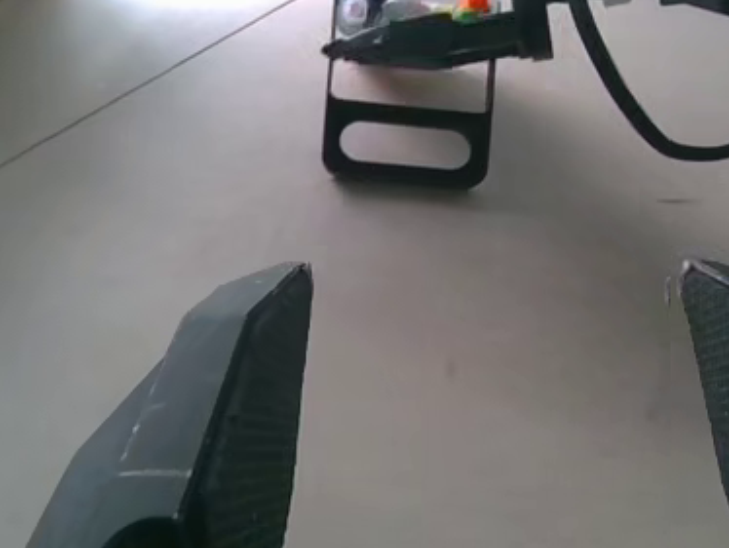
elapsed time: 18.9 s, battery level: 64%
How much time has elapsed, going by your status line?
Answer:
The elapsed time is 18.9 s.
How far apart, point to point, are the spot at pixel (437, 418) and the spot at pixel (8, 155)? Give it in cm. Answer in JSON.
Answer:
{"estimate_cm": 22.8}
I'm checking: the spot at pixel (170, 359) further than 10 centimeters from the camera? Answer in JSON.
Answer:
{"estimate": false}
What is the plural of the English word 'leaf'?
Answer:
Leaves
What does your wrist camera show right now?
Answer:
Two dark gripper fingers are open above a pale, plain surface, with a black frame with a handle, some small colourful items and a black cable near the top.
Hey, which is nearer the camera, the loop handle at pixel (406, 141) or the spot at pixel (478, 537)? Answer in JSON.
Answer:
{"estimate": "spot at pixel (478, 537)"}
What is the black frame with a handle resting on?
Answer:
A pale, plain surface.
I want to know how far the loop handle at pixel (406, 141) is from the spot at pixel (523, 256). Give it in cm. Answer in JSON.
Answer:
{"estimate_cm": 9.4}
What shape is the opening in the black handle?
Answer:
It is a long oval with rounded ends.
